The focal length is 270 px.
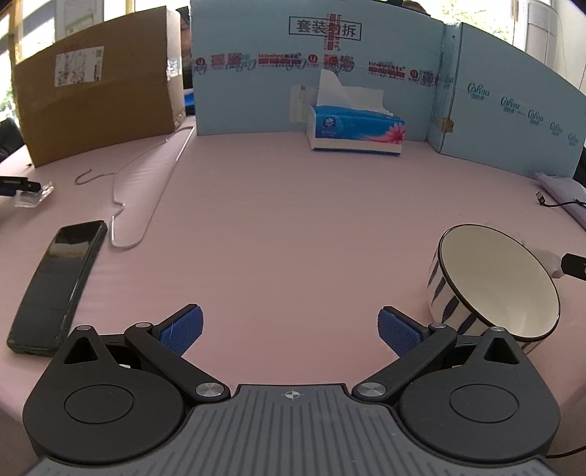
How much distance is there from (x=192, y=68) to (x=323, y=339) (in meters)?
0.49

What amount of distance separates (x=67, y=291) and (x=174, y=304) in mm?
109

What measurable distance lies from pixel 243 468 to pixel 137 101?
24.41 inches

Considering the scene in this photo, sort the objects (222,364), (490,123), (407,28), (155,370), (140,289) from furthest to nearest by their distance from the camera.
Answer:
1. (490,123)
2. (407,28)
3. (140,289)
4. (222,364)
5. (155,370)

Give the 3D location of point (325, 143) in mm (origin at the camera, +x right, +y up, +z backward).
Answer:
(53, 166, -419)

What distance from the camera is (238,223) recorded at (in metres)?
0.28

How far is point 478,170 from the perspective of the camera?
1.445ft

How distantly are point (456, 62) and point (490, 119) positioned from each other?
0.14 metres

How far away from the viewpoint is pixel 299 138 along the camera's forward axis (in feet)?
1.57

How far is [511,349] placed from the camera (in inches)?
2.62

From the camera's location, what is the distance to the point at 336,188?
13.27 inches

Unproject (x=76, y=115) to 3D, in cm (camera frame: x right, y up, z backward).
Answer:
(-48.4, 29.3, -41.7)

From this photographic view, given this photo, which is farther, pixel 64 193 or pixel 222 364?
pixel 64 193

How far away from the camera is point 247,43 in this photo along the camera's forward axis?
1.265 ft

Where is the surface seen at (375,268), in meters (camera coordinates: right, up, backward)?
(0.073, -0.020, -0.232)

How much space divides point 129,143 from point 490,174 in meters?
0.76

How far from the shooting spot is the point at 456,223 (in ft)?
0.96

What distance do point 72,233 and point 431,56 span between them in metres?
0.67

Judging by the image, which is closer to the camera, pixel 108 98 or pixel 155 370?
pixel 155 370

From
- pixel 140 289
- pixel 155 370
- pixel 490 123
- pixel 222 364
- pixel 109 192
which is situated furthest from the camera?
pixel 490 123

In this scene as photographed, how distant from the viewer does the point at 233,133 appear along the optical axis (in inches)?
19.58

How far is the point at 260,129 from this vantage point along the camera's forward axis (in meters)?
0.50

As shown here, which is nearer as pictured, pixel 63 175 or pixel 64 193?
pixel 64 193
